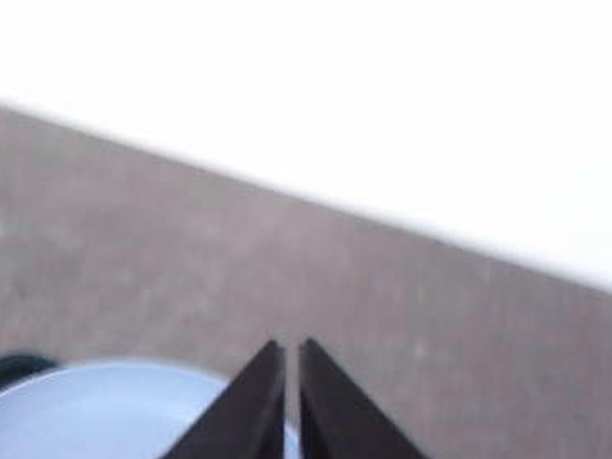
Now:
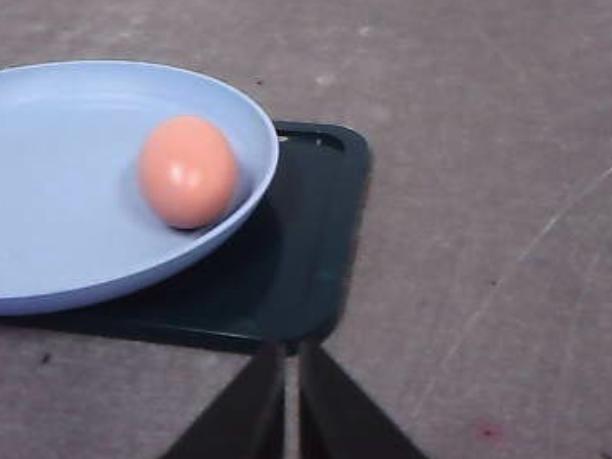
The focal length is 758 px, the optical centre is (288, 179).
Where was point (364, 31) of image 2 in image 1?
[421, 352]
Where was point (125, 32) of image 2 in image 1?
[202, 303]
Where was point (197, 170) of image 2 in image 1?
out of view
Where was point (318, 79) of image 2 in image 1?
hidden
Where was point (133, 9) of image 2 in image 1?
[212, 272]
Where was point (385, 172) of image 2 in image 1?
out of view
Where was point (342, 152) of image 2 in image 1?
out of view
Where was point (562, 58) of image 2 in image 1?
[604, 435]
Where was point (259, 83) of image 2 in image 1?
hidden
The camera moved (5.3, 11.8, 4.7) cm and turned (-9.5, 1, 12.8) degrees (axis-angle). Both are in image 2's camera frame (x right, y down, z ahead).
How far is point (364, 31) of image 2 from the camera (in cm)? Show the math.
Same point in image 1: (421, 352)
Lens distortion: small
Without the rotation = (421, 352) rotated by (9.5, -1, -12.8) degrees = (425, 193)
Disparity in y = 193 - 31 = 162 px
Pixels from centre = 193 - 179 = 14 px
Depth = (focal length * move down - pixels from centre * move ahead) / disparity = (758 * 11.8 - 14 * 4.7) / 162 = (8944.4 - 65.8) / 162 = 8878.6 / 162 = 54.8 cm
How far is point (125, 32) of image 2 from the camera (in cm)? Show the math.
Same point in image 1: (202, 303)
Lens distortion: small
Without the rotation = (202, 303) rotated by (9.5, -1, -12.8) degrees = (205, 195)
Disparity in y = 195 - 32 = 163 px
Pixels from centre = 195 - 179 = 16 px
Depth = (focal length * move down - pixels from centre * move ahead) / disparity = (758 * 11.8 - 16 * 4.7) / 163 = (8944.4 - 75.2) / 163 = 8869.2 / 163 = 54.4 cm
